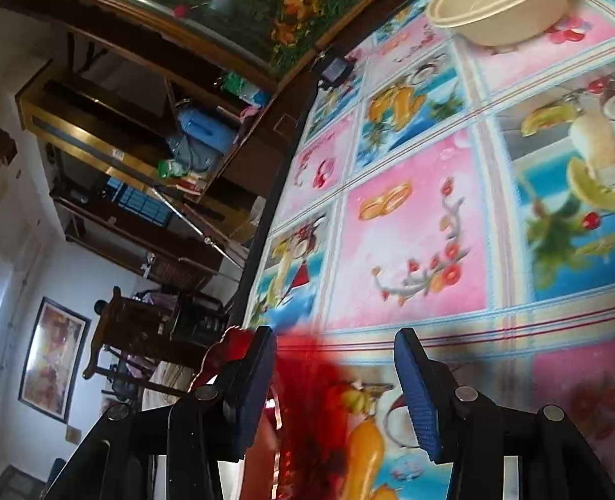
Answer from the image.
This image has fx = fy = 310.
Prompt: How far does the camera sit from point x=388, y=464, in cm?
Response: 12.1

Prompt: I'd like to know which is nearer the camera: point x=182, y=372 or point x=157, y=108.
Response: point x=182, y=372

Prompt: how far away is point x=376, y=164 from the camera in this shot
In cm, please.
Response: 25.1

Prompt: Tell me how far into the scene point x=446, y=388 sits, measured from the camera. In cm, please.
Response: 7.5

